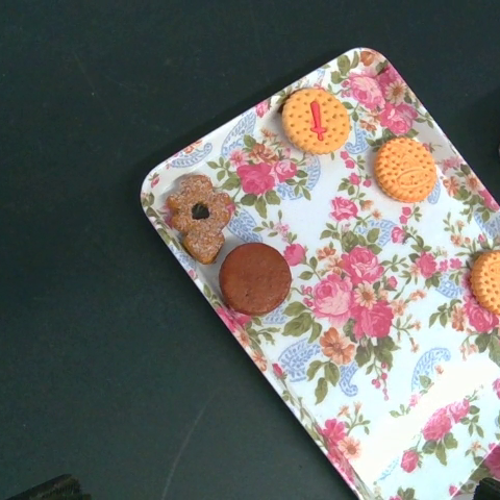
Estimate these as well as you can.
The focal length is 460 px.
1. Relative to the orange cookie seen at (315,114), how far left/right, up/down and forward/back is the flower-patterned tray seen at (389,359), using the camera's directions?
4.9 cm to the right; 16.6 cm down; 0.6 cm back
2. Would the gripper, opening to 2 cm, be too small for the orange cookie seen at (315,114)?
Yep
